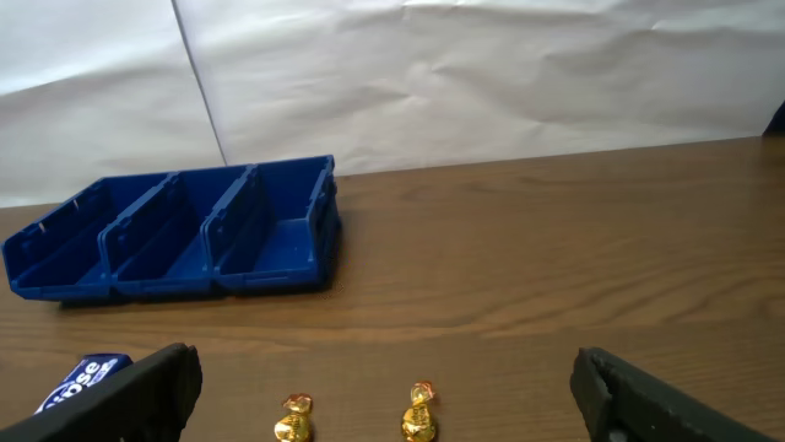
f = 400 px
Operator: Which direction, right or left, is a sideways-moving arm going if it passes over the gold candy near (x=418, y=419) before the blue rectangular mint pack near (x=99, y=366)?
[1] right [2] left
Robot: 2
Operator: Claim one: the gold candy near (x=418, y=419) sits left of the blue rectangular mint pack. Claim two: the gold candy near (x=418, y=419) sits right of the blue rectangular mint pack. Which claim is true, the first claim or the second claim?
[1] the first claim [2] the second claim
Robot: 2
